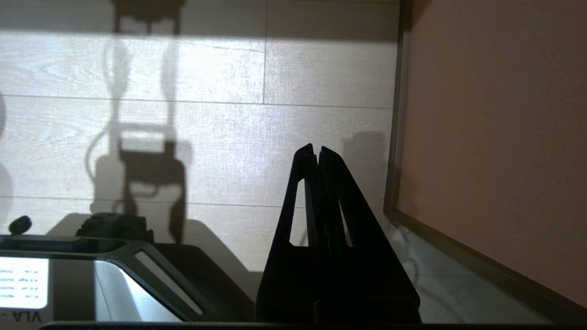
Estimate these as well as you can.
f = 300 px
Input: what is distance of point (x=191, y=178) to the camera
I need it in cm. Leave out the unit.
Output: 57.7
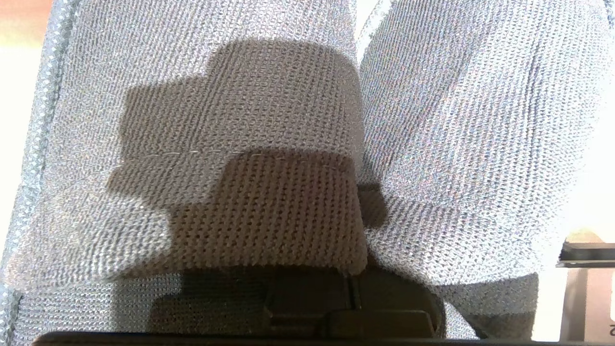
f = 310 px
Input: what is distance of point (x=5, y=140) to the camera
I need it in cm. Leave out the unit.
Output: 59.2
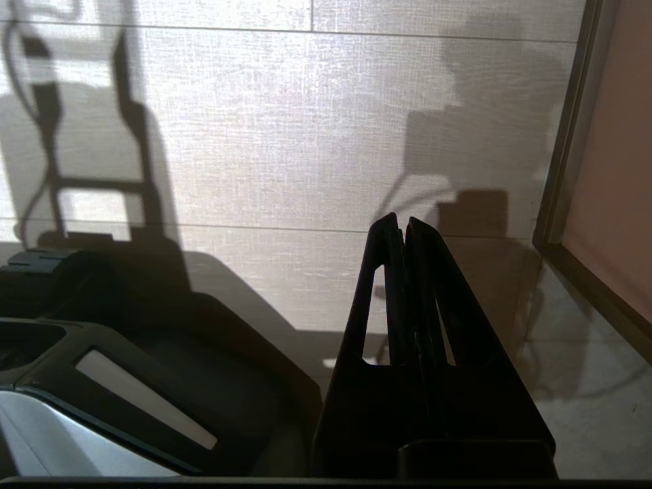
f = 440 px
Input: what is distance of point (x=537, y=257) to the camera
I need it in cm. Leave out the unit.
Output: 46.8
